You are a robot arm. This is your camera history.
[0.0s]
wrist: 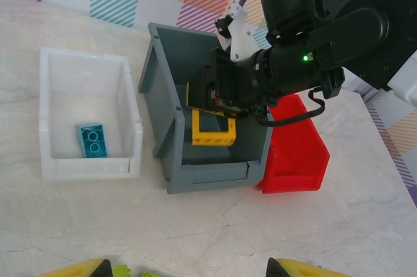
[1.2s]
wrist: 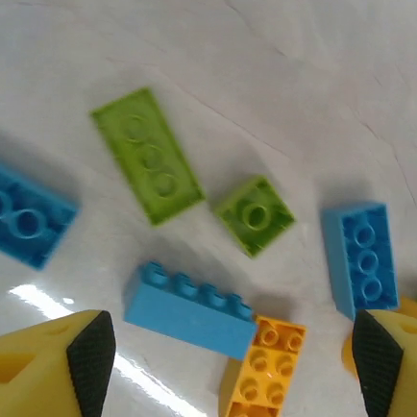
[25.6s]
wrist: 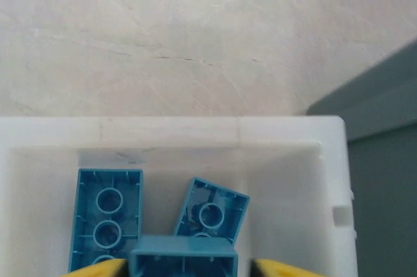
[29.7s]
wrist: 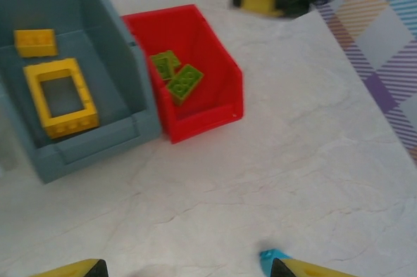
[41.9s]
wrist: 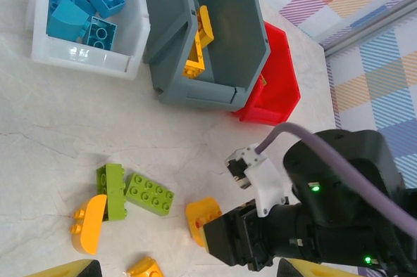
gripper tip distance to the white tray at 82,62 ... 11.7 in
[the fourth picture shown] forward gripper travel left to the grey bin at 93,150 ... 9.0 in
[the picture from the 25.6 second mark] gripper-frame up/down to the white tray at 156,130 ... Up 1.8 in
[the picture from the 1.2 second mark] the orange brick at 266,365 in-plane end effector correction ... Right 0.7 in, then down 4.0 in
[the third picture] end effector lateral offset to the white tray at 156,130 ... Left 0.4 in
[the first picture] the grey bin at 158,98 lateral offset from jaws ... Left 1.8 in
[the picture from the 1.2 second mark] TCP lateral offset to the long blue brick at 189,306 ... Left 0.8 in
